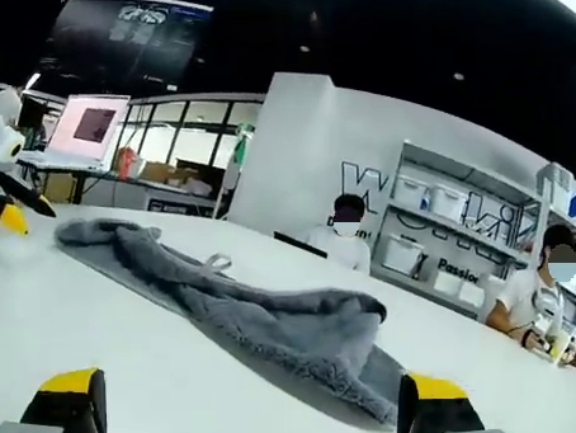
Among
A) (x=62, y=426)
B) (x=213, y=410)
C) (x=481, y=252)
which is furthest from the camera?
(x=481, y=252)

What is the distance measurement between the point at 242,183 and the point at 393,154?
184.0cm

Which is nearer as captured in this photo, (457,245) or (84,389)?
(84,389)

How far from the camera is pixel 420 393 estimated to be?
0.245 ft

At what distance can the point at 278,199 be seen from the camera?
10.159 ft

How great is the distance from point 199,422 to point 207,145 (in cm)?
428.2

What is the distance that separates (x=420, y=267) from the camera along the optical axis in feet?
8.363

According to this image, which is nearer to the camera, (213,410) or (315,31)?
(213,410)

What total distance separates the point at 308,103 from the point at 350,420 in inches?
133.89

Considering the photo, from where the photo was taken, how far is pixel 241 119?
3855 mm

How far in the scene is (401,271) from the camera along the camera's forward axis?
2.496 m

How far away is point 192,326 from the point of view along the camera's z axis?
366 mm

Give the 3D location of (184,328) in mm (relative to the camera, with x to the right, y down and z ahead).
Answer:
(-151, 165, 350)

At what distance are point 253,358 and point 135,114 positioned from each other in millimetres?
5373

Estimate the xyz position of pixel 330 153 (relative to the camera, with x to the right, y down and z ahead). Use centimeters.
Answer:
(50.4, -74.3, 304.7)

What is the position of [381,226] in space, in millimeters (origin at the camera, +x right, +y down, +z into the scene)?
(997, 90, 2735)

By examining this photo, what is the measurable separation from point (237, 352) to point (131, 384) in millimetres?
181

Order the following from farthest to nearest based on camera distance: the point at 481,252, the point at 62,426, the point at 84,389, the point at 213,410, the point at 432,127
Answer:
1. the point at 432,127
2. the point at 481,252
3. the point at 213,410
4. the point at 84,389
5. the point at 62,426

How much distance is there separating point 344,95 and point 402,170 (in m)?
1.167

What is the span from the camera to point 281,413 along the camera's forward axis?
218 millimetres

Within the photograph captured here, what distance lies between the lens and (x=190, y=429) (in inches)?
5.92

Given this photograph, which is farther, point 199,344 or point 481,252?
point 481,252

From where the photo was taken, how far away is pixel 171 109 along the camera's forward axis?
4262 mm
